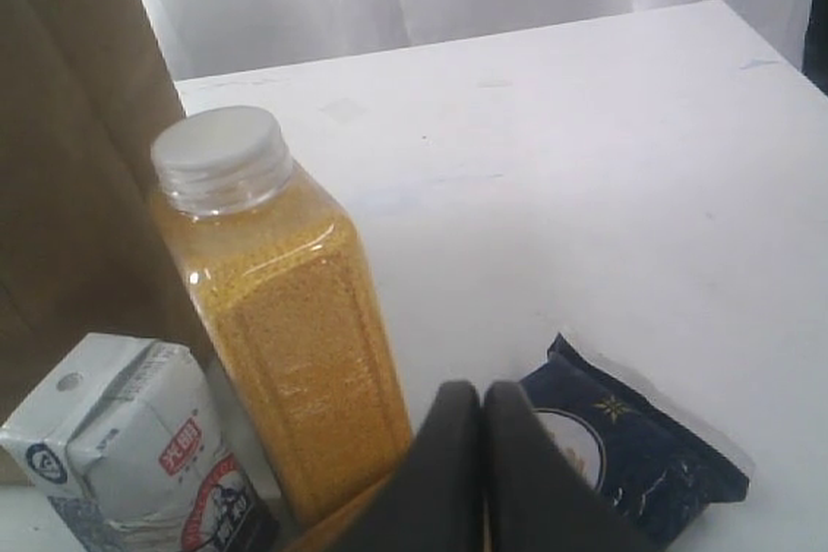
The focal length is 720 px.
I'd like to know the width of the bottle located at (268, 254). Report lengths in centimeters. Approximately 5.2 centimeters
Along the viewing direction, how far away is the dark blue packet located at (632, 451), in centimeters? Approximately 26.4 centimeters
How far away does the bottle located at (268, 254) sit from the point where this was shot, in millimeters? Approximately 219 millimeters
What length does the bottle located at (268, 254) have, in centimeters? Approximately 14.8 centimeters
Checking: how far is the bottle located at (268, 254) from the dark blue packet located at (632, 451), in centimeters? Approximately 14.8 centimeters
